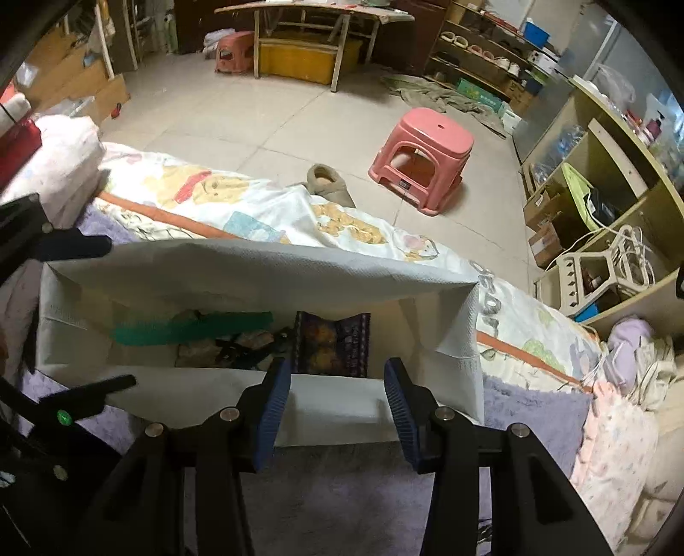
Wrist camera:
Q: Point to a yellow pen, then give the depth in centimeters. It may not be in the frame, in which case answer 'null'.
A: null
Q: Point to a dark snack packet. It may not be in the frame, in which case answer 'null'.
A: (x=334, y=342)
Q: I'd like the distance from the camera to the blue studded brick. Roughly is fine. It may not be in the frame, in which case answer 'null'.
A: null
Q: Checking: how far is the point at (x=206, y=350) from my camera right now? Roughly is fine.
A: approximately 21 centimeters
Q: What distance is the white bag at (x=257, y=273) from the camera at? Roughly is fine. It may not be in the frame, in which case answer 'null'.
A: approximately 15 centimeters
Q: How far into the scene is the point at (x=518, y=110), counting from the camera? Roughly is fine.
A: approximately 112 centimeters
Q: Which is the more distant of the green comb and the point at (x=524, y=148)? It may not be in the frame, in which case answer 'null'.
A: the point at (x=524, y=148)
